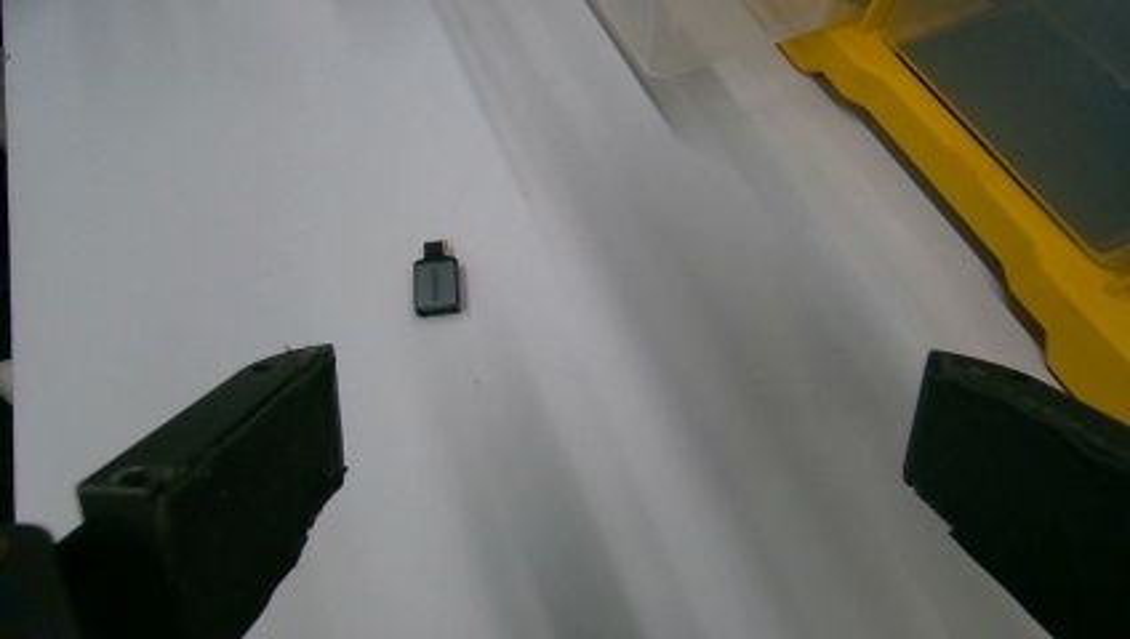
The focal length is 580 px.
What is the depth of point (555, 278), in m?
0.20
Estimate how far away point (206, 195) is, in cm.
21.1
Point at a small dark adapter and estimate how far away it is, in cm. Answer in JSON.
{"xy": [438, 270], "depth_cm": 19.1}
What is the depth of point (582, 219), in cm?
20.7
